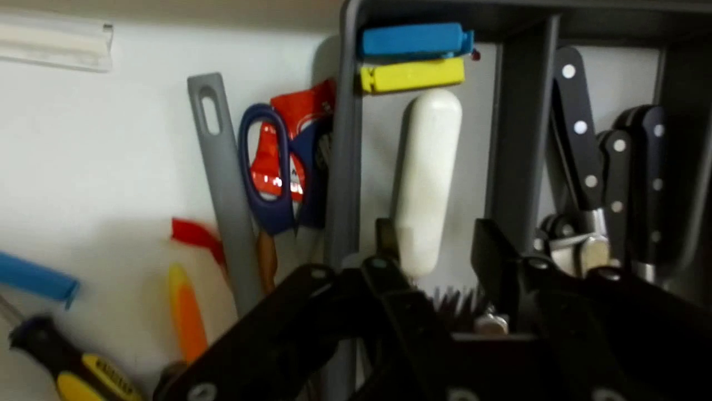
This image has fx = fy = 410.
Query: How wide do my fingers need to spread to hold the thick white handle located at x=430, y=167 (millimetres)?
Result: 29 millimetres
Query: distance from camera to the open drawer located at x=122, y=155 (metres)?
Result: 0.248 metres
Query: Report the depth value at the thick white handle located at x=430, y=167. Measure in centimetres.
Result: 24.0 centimetres
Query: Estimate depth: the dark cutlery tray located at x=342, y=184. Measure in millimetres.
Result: 216 millimetres
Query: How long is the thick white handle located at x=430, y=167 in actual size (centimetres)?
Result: 11.3 centimetres
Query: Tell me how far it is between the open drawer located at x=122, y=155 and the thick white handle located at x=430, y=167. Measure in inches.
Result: 7.3 inches
